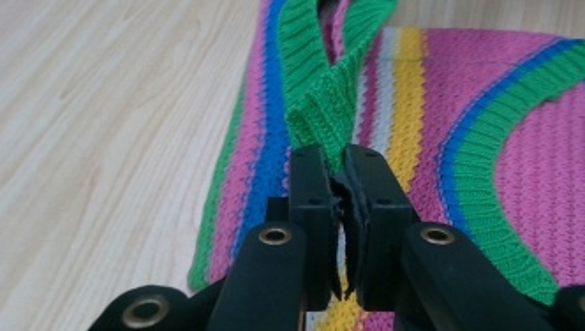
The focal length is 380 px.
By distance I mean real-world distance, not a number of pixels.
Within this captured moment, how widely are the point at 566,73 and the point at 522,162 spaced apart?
2.18 inches

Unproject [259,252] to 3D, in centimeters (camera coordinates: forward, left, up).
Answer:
(6.9, 0.6, -1.6)

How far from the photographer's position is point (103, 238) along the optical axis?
7.39 inches

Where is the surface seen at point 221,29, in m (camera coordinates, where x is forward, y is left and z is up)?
(0.256, 0.047, 0.089)

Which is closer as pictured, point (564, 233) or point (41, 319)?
point (564, 233)

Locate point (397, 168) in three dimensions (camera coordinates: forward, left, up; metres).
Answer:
(0.168, -0.047, -0.001)

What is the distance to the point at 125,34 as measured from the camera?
0.273 metres

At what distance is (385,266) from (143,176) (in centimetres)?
16.0

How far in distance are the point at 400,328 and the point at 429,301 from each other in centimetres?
1.8

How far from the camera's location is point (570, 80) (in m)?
0.174

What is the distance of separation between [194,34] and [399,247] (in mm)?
226

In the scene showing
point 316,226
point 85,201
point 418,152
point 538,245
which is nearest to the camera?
point 316,226

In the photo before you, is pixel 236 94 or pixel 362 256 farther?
pixel 236 94

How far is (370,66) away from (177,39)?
0.135 m

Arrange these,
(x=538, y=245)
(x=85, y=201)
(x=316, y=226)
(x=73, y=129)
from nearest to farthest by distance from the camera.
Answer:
(x=316, y=226), (x=538, y=245), (x=85, y=201), (x=73, y=129)

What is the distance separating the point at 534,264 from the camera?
0.136 meters

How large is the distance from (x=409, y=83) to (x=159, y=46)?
166 millimetres

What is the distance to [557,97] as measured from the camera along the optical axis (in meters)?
0.172

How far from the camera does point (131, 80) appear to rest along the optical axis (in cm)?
24.7

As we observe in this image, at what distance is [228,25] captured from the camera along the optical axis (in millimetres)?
256

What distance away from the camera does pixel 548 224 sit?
0.144 meters

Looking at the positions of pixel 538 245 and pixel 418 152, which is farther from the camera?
pixel 418 152

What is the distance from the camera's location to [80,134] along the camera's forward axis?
0.230 m
